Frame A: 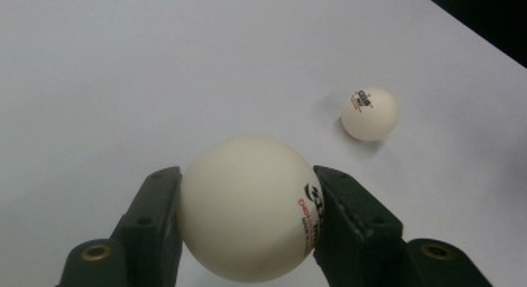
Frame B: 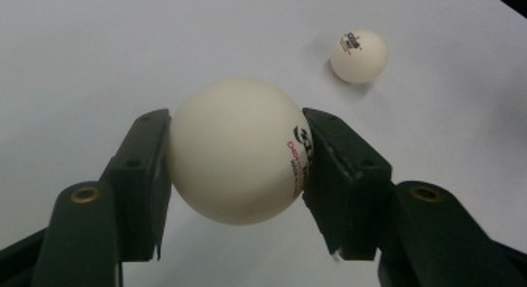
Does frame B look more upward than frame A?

no

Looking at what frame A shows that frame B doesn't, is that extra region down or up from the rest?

up

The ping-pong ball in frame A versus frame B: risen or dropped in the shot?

dropped

